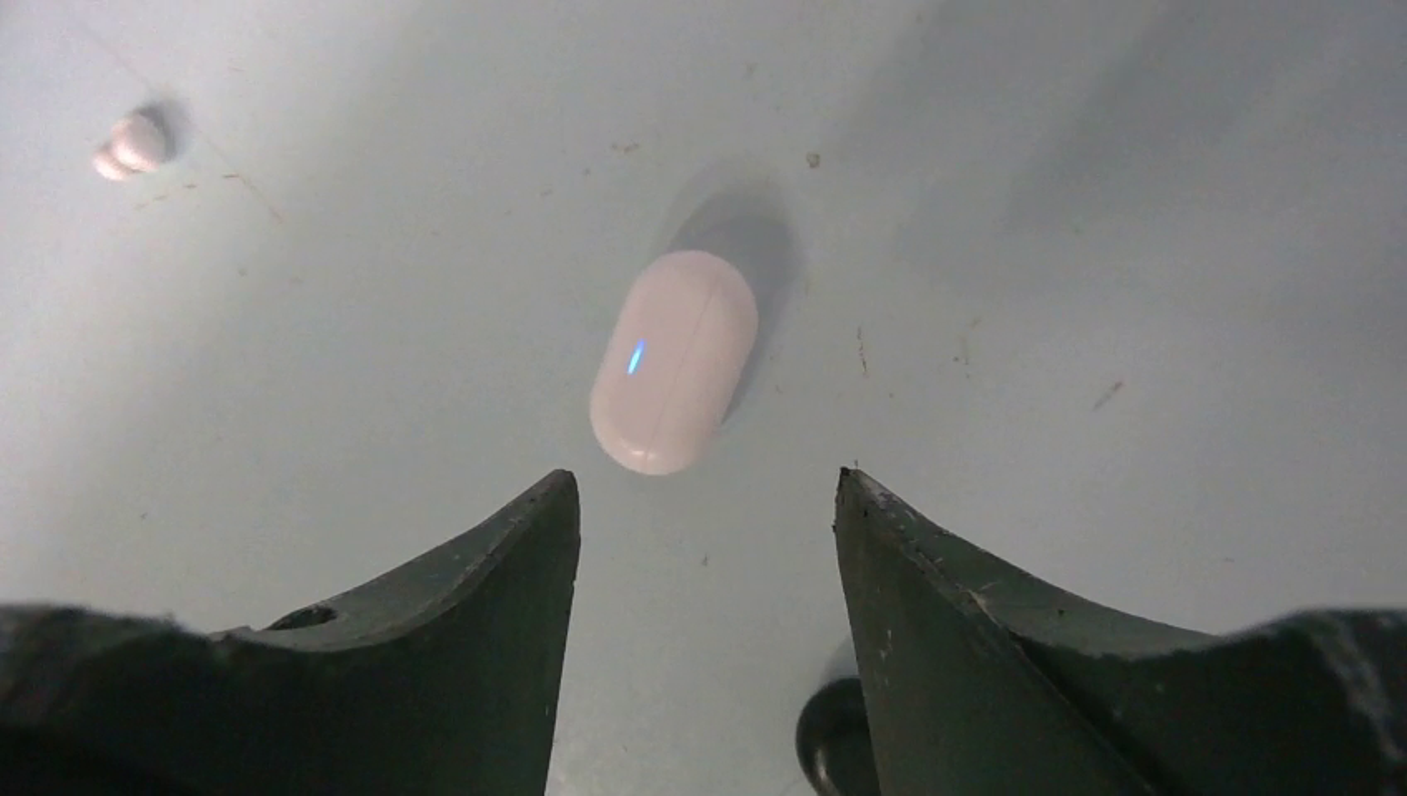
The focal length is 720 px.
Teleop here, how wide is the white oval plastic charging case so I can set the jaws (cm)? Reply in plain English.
The width across the white oval plastic charging case works out to 4.1 cm.
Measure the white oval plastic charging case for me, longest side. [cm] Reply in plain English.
The span of the white oval plastic charging case along its longest direction is 7.0 cm.
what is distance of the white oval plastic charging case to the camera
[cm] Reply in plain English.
The white oval plastic charging case is at a depth of 21.7 cm.
